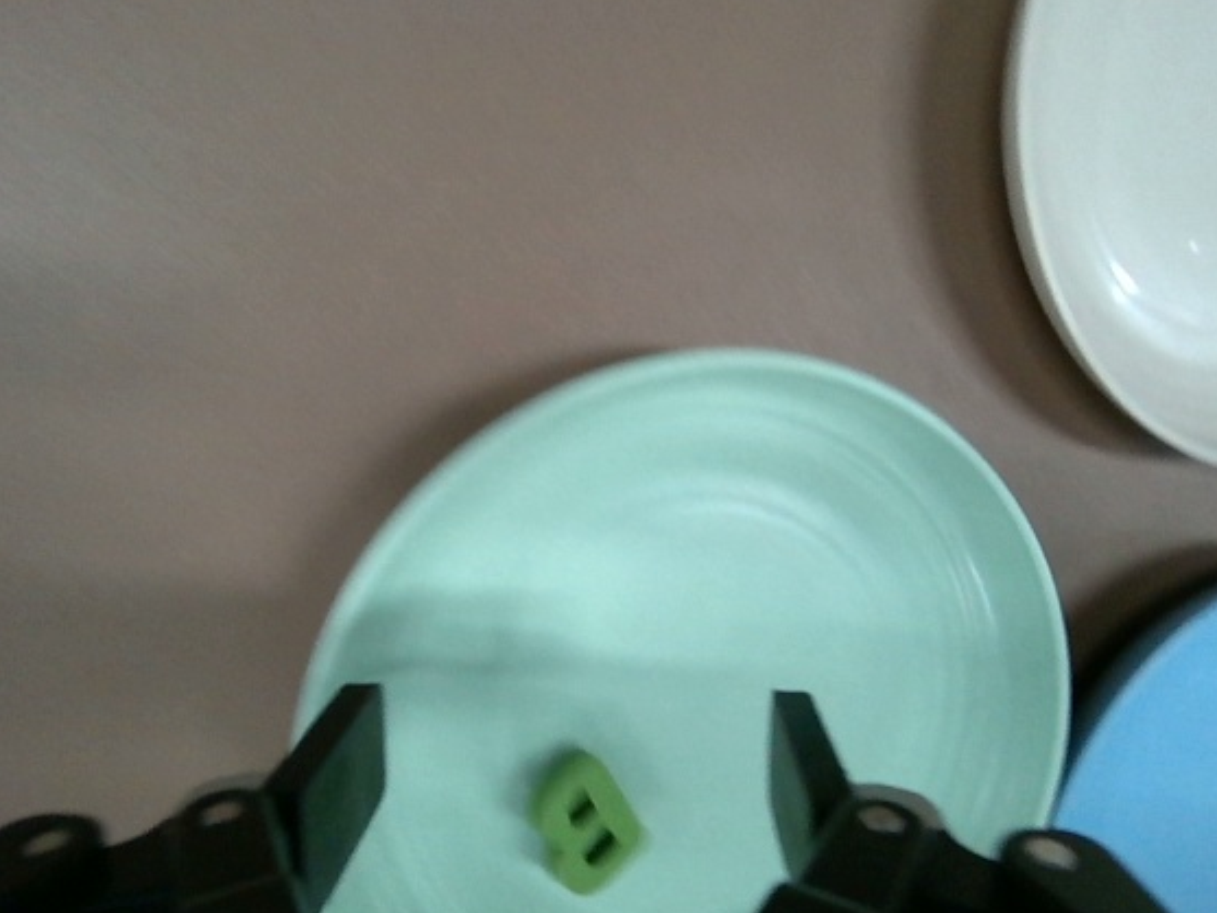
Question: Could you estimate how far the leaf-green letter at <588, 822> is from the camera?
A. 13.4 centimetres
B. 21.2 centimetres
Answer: B.

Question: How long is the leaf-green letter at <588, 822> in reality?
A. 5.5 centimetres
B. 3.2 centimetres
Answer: B.

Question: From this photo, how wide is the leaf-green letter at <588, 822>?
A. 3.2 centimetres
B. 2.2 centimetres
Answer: B.

